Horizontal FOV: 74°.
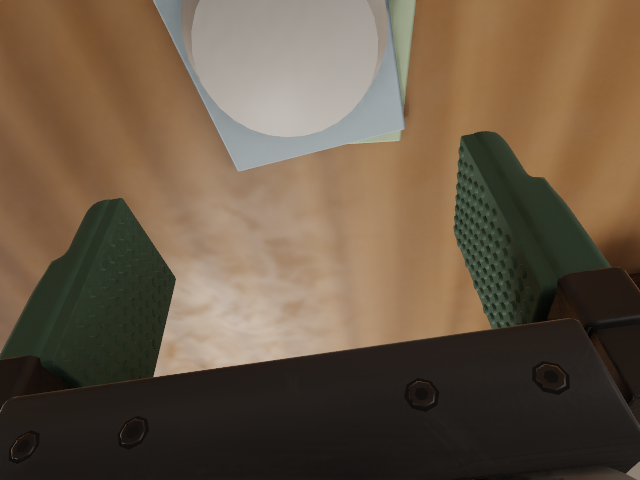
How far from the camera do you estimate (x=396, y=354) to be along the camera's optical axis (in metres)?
0.065

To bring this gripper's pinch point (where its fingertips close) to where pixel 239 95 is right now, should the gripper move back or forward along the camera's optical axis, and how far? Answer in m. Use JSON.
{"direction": "forward", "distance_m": 0.049}

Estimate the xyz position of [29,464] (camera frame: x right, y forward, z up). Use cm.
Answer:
(-4.3, 6.4, -3.3)

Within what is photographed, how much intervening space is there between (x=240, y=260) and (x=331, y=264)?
0.068 metres

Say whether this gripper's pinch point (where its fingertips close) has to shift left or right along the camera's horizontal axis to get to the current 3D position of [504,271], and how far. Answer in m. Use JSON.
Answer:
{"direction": "right", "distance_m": 0.048}

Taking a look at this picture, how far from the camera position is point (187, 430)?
0.206ft

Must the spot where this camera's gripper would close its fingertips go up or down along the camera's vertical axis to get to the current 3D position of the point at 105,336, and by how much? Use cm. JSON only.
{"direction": "down", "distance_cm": 3.1}

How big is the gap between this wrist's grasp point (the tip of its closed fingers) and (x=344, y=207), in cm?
15.5

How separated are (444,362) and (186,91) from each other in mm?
204

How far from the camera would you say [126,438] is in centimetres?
6.3

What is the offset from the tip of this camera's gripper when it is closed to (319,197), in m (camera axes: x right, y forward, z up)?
(0.006, 0.146, 0.020)

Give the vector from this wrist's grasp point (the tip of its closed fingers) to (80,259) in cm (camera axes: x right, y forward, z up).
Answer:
(-5.3, -2.6, -1.2)

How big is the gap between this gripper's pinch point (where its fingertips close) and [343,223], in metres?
0.165

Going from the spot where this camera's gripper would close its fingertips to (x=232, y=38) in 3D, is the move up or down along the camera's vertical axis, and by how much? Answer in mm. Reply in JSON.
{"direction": "up", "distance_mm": 70}

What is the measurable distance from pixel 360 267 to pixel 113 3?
225mm

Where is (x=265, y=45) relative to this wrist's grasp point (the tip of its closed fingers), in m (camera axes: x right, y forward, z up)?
(-0.015, 0.033, 0.067)

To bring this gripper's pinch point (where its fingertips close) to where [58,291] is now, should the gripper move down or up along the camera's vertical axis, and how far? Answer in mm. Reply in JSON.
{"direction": "down", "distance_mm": 19}

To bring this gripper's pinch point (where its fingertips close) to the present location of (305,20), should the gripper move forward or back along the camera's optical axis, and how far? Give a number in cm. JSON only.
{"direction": "forward", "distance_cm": 2.8}

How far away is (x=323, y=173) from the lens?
26.3 centimetres

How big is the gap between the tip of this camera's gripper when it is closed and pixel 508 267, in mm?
62
